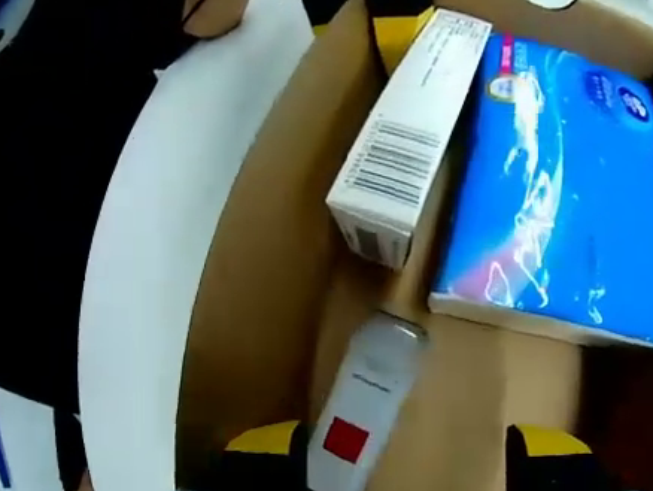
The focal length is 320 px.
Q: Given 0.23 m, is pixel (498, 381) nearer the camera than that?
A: yes
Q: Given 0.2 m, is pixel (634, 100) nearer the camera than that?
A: yes
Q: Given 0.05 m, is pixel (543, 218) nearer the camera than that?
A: no
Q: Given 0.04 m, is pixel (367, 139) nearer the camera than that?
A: no
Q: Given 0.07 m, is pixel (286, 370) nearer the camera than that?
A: no
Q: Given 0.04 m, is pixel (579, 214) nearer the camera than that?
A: no
